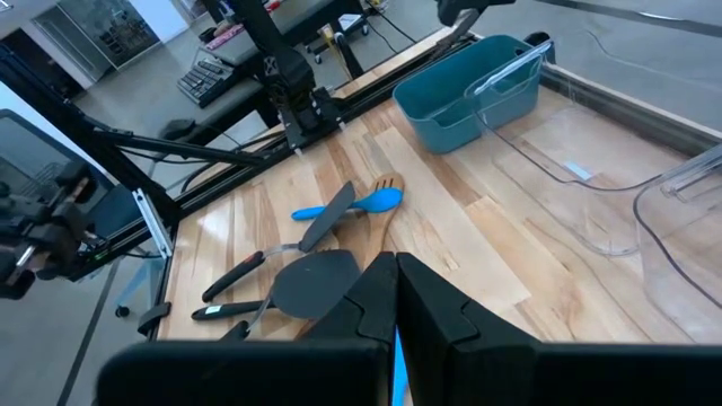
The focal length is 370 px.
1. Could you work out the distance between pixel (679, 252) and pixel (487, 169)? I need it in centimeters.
23.0 centimeters.
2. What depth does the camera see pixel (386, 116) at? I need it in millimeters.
727 millimeters.
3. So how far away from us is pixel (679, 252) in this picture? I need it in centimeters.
33.5 centimeters.
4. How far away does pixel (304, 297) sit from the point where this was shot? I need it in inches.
17.1 inches.
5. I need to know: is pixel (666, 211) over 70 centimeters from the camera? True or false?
False.
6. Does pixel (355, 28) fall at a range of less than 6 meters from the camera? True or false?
True.
